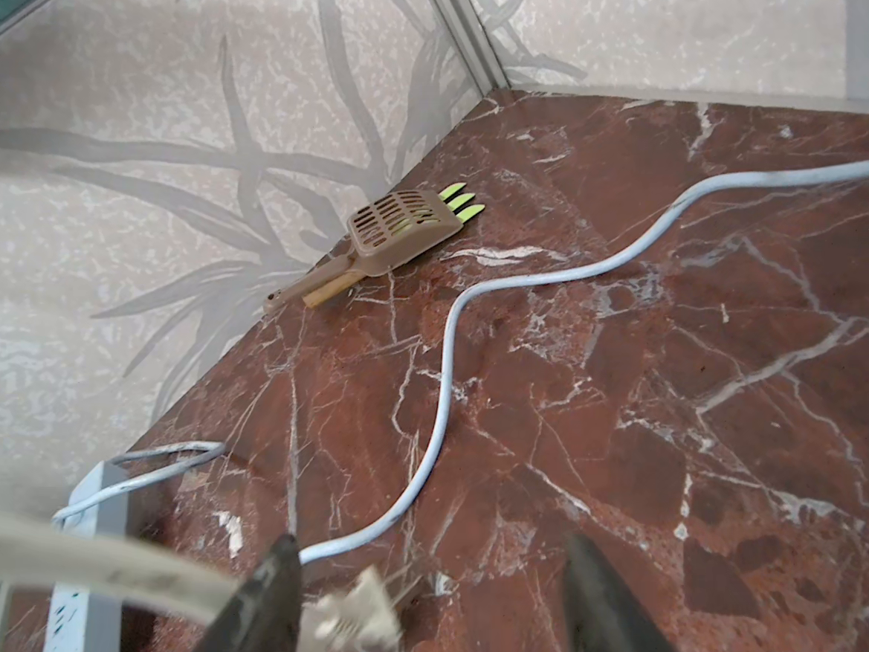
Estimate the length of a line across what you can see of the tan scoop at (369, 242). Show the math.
Actual size ≈ 18.8 cm
Edge pixels: (267, 297), (445, 202)
Apparent size = sqrt((445 - 267)^2 + (297 - 202)^2) = 202 px
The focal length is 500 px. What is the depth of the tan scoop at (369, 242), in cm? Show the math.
Distance = focal length * actual size / apparent size = 500 * 18.8 / 202 = 46.5 cm
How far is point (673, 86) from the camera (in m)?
0.45
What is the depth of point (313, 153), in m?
0.58
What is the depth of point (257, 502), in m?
0.38
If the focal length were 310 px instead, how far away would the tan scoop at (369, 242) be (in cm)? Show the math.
Distance = focal length * actual size / apparent size = 310 * 18.8 / 202 = 28.9 cm
